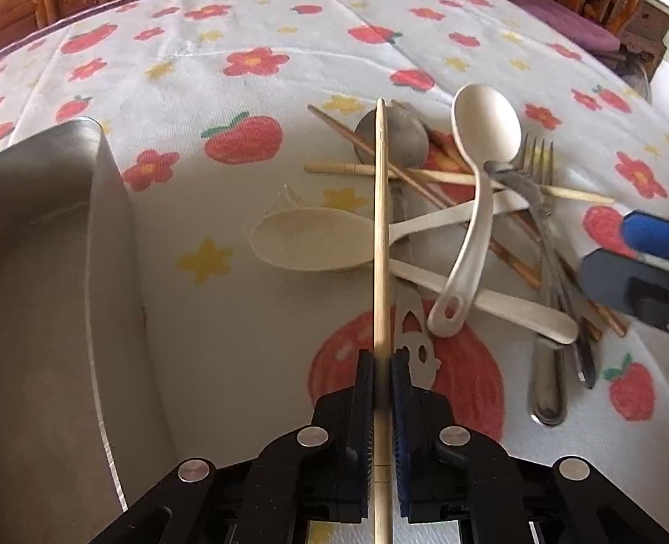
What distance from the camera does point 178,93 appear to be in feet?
0.824

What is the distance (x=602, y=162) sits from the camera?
0.236 m

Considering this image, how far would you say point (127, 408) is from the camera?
0.326 ft

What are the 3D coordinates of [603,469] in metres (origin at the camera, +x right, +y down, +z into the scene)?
(0.114, 0.089, 0.120)

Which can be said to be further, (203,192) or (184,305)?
(203,192)

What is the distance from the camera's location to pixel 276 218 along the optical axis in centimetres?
16.8

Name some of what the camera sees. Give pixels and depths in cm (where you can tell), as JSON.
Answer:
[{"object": "cloth", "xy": [271, 27], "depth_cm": 32.1}, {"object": "pale chopstick", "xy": [379, 228], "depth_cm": 15.0}, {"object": "metal tray", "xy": [33, 190]}]

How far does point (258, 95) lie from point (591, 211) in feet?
0.790

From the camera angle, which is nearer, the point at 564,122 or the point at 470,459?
the point at 470,459

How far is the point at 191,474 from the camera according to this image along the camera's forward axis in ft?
0.225

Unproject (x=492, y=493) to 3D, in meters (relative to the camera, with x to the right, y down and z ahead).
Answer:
(0.028, 0.042, 0.059)

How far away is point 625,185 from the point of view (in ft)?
0.735

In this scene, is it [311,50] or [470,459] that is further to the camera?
[311,50]

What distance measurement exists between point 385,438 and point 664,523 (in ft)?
0.506

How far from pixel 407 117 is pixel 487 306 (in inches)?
4.78

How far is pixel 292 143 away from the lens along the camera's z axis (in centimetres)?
21.9

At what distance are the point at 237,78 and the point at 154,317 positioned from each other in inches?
7.80

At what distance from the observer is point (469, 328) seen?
0.159 m
